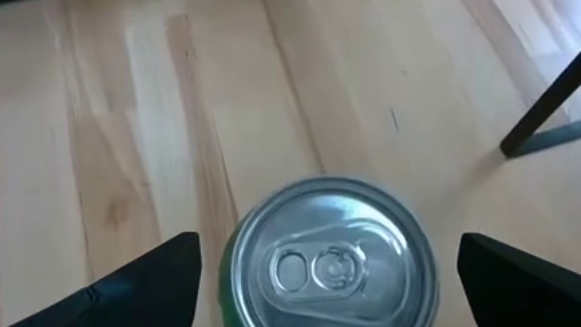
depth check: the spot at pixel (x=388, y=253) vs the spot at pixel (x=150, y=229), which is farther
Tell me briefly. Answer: the spot at pixel (x=150, y=229)
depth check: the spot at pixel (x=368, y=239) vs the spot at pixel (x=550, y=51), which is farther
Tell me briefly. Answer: the spot at pixel (x=550, y=51)
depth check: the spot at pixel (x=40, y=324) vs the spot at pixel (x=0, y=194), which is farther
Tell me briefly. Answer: the spot at pixel (x=0, y=194)
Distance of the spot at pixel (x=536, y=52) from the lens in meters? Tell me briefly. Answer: About 0.301 meters.
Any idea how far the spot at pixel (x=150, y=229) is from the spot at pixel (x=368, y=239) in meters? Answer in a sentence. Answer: That's roughly 0.162 meters.
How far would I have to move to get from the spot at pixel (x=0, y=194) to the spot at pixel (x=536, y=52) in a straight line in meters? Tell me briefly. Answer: About 0.356 meters.
